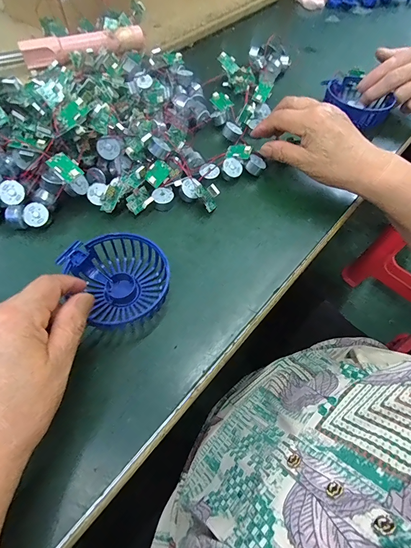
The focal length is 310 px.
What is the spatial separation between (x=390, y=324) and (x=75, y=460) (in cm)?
104.0

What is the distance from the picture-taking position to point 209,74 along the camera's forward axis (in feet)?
1.749

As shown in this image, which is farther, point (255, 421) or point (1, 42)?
point (1, 42)

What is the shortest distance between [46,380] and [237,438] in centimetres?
24.0

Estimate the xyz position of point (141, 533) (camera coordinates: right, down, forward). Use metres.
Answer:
(-0.088, 0.355, 0.424)

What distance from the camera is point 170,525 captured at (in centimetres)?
36.1

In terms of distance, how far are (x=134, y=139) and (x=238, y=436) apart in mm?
350

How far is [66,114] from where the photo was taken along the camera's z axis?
0.310 metres

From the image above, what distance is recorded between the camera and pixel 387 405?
243mm

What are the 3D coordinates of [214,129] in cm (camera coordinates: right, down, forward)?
(1.2, -19.6, 42.1)

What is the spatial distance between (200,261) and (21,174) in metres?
0.207

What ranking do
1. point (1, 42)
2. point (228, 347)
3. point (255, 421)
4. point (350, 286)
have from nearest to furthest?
point (228, 347) → point (255, 421) → point (1, 42) → point (350, 286)

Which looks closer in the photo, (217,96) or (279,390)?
(279,390)

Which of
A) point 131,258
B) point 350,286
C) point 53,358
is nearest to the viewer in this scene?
point 53,358

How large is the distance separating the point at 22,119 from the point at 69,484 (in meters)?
0.331

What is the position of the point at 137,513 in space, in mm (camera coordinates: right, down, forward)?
(-97, 343, 443)

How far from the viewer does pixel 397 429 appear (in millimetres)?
229

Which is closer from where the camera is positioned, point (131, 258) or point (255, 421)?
point (131, 258)

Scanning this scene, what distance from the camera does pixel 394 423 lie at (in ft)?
0.766

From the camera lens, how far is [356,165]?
307mm

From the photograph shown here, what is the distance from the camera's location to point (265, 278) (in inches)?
12.07

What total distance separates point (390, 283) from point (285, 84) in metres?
0.736

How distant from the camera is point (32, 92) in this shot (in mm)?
310
